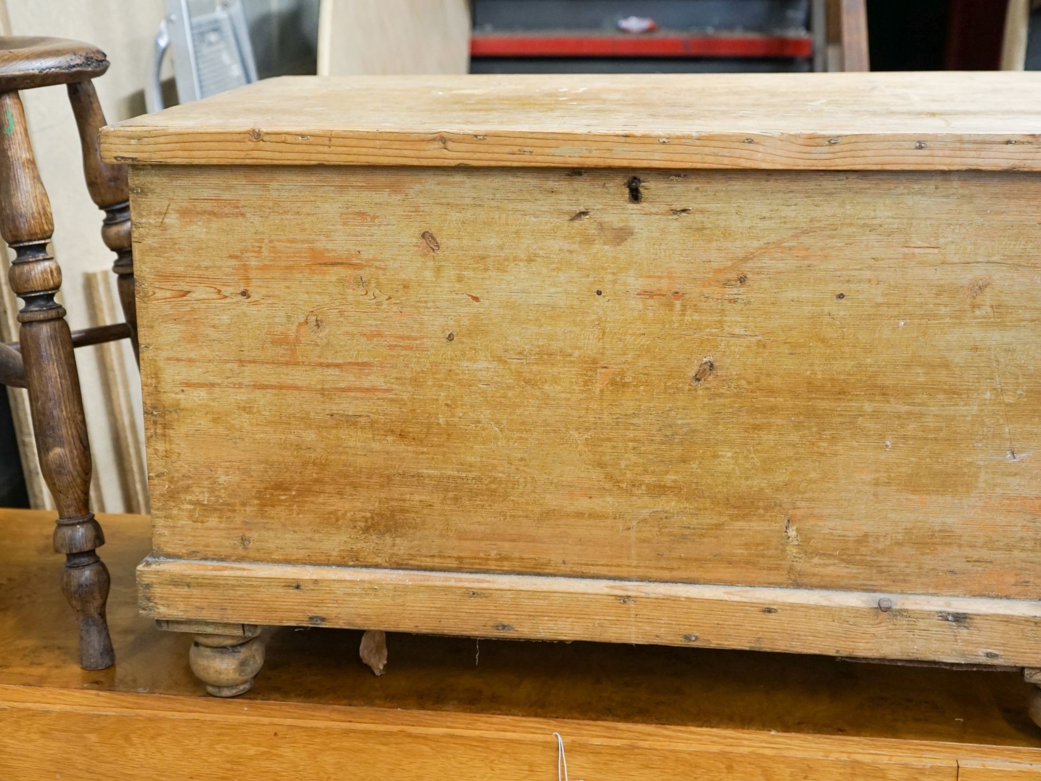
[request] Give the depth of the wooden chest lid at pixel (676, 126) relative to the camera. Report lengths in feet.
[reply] About 5.2 ft
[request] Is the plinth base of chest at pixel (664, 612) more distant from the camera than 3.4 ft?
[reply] Yes
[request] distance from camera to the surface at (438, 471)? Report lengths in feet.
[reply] About 5.5 ft
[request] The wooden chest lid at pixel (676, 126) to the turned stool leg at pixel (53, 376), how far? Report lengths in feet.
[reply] About 2.1 ft
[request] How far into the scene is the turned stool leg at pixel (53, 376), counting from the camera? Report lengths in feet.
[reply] About 5.8 ft
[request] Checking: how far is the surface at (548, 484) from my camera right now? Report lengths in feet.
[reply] About 5.5 ft
